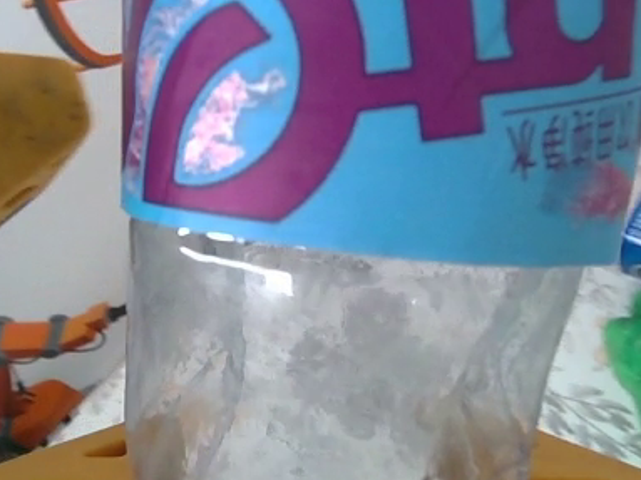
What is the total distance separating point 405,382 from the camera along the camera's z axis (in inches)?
2.34

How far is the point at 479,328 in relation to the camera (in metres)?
0.061

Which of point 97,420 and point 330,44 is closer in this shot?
point 330,44

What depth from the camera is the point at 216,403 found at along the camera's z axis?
0.199 ft

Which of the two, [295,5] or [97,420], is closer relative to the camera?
[295,5]

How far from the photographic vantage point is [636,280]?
394mm

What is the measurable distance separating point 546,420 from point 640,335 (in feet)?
0.267

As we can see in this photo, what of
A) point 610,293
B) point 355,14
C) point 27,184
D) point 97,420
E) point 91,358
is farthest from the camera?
point 91,358

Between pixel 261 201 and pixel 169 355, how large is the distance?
1.8 cm

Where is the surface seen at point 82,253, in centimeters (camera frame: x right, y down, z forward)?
(-22.3, 1.2, 61.4)

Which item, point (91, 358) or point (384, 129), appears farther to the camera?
point (91, 358)

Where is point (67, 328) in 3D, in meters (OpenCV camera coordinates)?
(-0.246, 0.086, 0.639)

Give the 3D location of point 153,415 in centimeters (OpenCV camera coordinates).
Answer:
(-1.7, 1.7, 6.6)

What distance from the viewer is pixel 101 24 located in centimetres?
54.0

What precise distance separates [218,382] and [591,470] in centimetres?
4.4

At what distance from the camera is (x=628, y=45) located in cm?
6.0

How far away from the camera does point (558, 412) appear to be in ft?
1.227

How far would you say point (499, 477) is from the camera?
62mm

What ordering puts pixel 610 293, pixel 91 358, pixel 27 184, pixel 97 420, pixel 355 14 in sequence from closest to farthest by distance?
1. pixel 355 14
2. pixel 27 184
3. pixel 610 293
4. pixel 97 420
5. pixel 91 358

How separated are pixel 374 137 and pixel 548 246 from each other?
0.78 inches

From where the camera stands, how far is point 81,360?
0.662 m

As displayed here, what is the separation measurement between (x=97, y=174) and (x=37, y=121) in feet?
1.588
